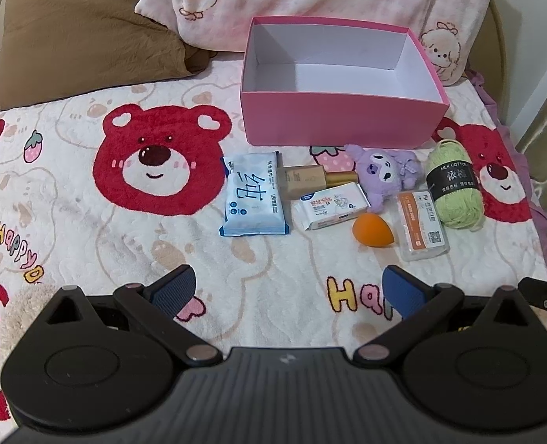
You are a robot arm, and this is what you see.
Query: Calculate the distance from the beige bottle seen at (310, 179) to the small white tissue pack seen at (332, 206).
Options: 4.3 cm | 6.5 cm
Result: 4.3 cm
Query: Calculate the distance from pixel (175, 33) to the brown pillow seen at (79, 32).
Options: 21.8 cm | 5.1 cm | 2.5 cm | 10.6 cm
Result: 21.8 cm
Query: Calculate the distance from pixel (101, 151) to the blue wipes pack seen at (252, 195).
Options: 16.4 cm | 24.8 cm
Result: 24.8 cm
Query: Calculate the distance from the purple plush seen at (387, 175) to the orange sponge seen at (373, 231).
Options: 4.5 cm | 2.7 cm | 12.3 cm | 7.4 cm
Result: 7.4 cm
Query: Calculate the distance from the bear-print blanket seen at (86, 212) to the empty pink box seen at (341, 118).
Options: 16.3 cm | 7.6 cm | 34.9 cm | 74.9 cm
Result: 34.9 cm
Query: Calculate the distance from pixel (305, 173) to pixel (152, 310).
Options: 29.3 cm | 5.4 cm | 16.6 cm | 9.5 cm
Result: 29.3 cm
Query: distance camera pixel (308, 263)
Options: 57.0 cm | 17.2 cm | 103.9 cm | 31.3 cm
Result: 31.3 cm
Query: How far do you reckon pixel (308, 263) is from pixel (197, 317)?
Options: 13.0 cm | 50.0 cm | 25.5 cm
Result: 13.0 cm
